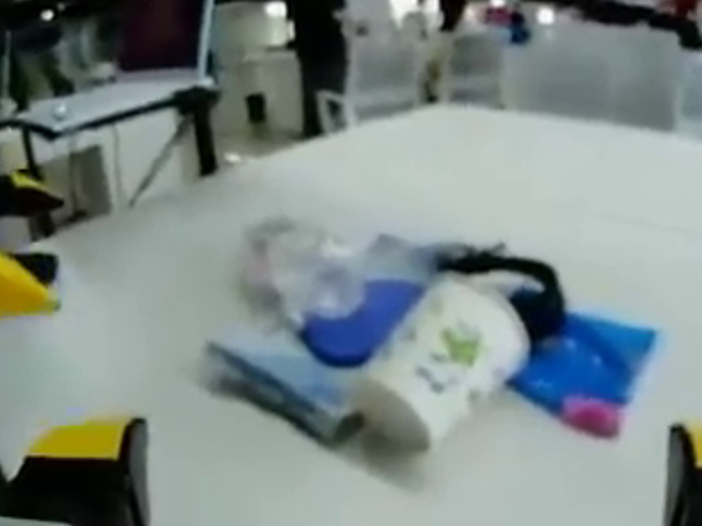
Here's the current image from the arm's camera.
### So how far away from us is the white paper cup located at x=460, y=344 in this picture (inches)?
9.3in

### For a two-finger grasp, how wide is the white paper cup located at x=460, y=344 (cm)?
5.7cm

